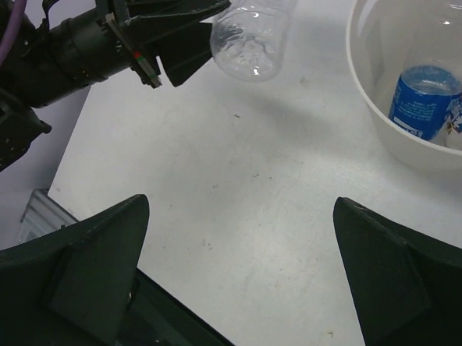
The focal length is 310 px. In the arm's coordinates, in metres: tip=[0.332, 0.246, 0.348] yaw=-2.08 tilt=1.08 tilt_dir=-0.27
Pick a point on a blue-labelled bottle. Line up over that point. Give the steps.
Blue-labelled bottle: at (456, 25)
Spot straight below the gripper: (336, 211)
Offset right in the image: about 0.142 m
Offset up in the image: about 0.179 m
Image right, in the arm's axes = (cos(yaw), sin(yaw)) = (cos(-2.08), sin(-2.08)) = (-0.487, -0.873)
Image up, in the arm's axes = (-sin(yaw), cos(yaw)) = (0.873, -0.487)
Move = offset right * image right + offset up * image up = 0.142 * (-0.487, -0.873) + 0.179 * (0.873, -0.487) = (0.087, -0.211) m
New position = tip + move = (0.332, 0.246) + (0.087, -0.211) = (0.419, 0.035) m
Distance to move = sqrt(0.087^2 + (-0.211)^2) = 0.228 m
Lined up already (within 0.02 m)? 0.228 >= 0.02, so no
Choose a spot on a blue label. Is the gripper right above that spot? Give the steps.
Blue label: at (420, 111)
Spot straight below the gripper: (336, 211)
Offset right in the image: about 0.109 m
Offset up in the image: about 0.108 m
Image right, in the arm's axes = (cos(yaw), sin(yaw)) = (cos(-2.08), sin(-2.08)) = (-0.487, -0.873)
Image up, in the arm's axes = (-sin(yaw), cos(yaw)) = (0.873, -0.487)
Move = offset right * image right + offset up * image up = 0.109 * (-0.487, -0.873) + 0.108 * (0.873, -0.487) = (0.041, -0.148) m
New position = tip + move = (0.332, 0.246) + (0.041, -0.148) = (0.373, 0.098) m
Distance to move = sqrt(0.041^2 + (-0.148)^2) = 0.154 m
Lined up (within 0.02 m)? 0.154 >= 0.02, so no
